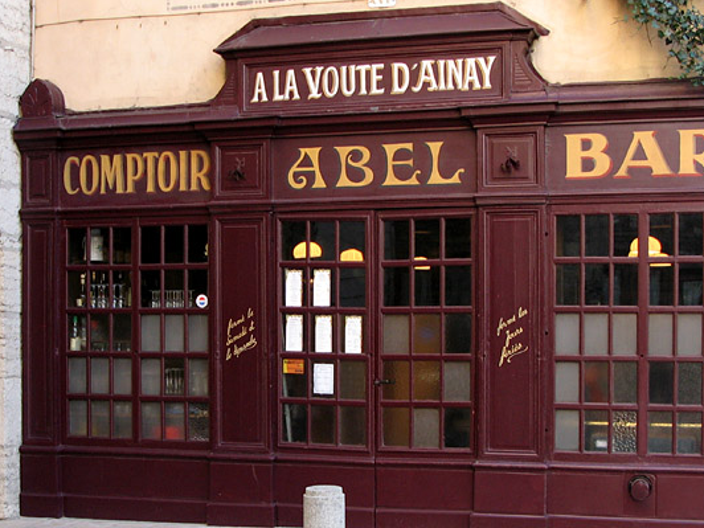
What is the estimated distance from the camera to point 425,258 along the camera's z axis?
11.3 m

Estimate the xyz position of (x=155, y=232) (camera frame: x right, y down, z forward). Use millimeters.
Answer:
(-1919, -314, 11954)

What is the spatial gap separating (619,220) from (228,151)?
3604 mm

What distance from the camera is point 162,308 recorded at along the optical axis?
11.9 metres

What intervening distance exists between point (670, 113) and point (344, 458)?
4110 mm

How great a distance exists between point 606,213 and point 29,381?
577cm

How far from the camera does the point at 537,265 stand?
432 inches

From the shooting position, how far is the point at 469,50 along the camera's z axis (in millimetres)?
11192

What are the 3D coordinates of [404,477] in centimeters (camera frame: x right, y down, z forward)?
(47, 192, 1112)

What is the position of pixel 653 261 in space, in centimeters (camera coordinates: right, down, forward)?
(256, -1, 1088)

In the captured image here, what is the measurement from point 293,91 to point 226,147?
0.81m

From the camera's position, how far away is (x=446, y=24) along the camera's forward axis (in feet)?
36.9

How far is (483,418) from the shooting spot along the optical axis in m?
10.9

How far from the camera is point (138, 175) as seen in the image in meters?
12.0

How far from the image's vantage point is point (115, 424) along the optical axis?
1199 centimetres

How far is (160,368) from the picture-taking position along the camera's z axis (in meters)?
11.9

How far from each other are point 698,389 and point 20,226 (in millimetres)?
6598

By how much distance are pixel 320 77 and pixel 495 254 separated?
7.53ft
